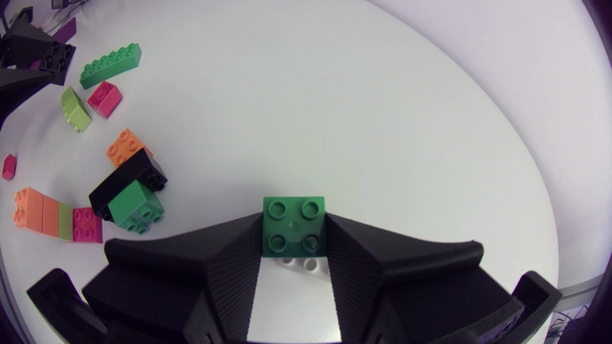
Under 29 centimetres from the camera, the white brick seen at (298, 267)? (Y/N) Y.
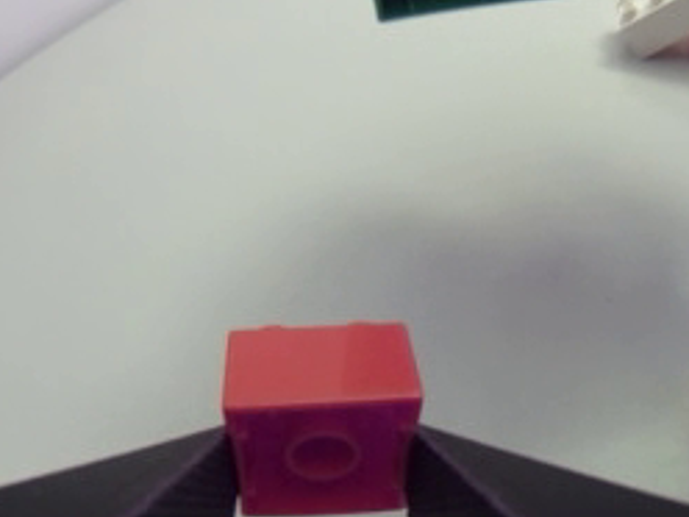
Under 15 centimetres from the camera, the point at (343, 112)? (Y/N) N.
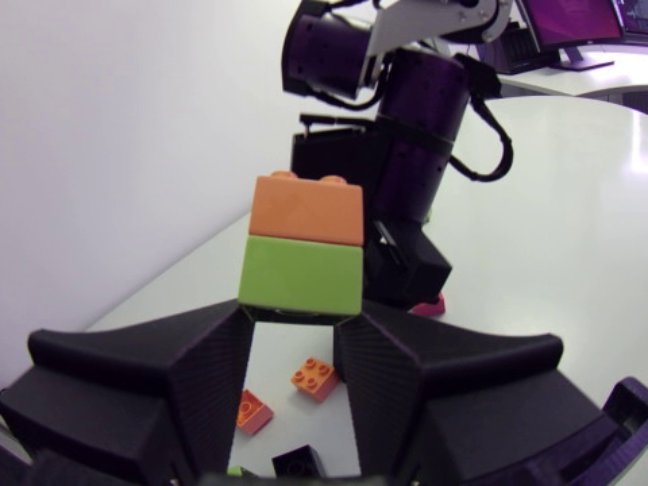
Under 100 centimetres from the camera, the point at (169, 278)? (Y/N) Y.
